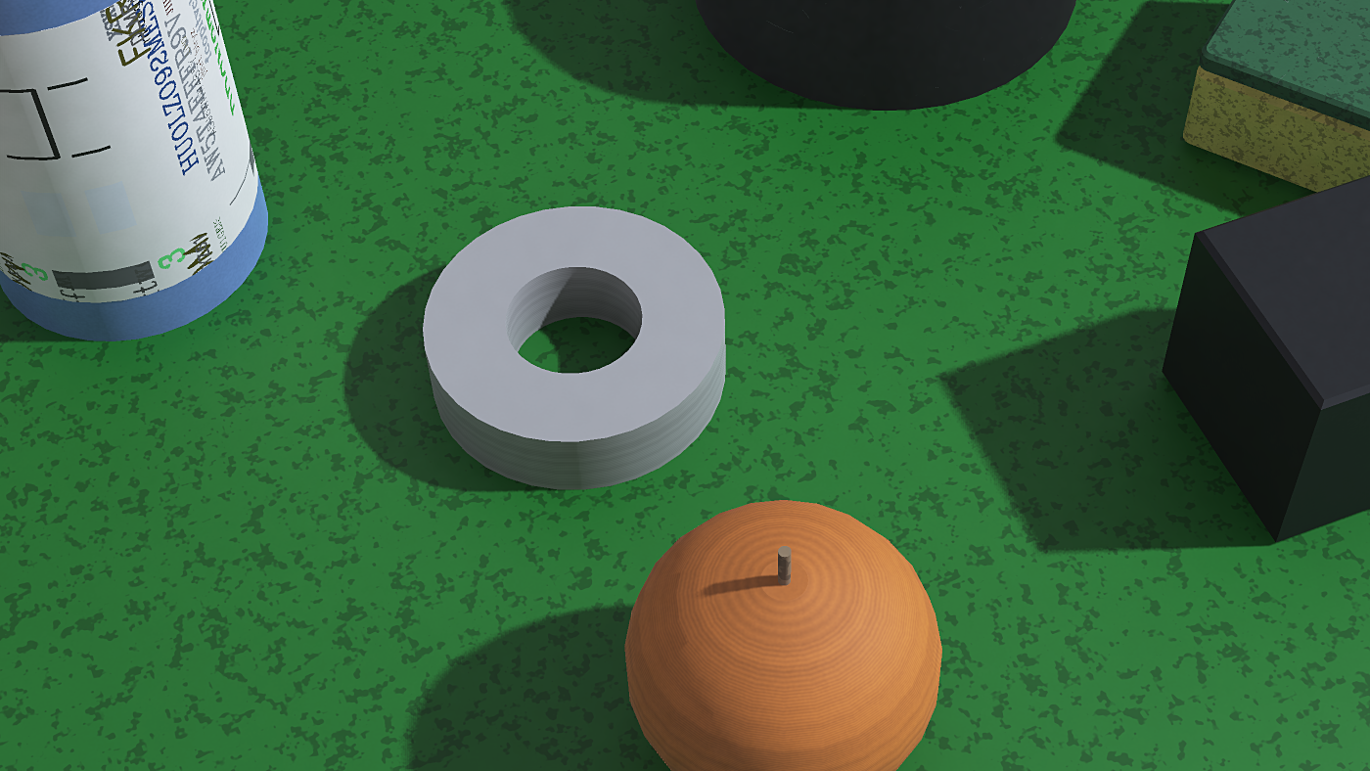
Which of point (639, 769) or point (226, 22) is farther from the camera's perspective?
point (226, 22)

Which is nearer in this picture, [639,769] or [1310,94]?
[639,769]

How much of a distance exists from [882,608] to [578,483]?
0.345 ft

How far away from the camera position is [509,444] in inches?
19.70

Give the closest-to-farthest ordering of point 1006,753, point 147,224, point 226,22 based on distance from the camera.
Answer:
point 1006,753 → point 147,224 → point 226,22

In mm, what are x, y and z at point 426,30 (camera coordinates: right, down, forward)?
(-71, -97, 603)

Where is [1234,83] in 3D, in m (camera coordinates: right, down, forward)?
(0.136, -0.075, 0.546)

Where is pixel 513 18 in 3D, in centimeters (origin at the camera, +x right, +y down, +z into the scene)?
(-4.7, -10.0, 60.5)

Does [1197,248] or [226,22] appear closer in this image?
[1197,248]

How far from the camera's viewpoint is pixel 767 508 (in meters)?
0.442

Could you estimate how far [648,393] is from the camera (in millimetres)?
502

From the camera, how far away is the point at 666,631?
0.428 meters

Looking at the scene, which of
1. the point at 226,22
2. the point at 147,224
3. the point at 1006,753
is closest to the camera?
the point at 1006,753

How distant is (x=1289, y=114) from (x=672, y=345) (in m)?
0.165

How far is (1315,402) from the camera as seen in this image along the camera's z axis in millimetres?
456

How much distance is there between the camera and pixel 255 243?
55.1cm

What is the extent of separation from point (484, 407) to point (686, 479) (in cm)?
5.0

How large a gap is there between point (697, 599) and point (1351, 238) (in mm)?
169

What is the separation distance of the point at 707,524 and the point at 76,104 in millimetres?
166

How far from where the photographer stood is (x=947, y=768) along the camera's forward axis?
46.4 cm

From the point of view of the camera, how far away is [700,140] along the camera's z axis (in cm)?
57.5

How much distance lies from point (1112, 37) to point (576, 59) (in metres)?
0.144

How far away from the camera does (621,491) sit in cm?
50.9
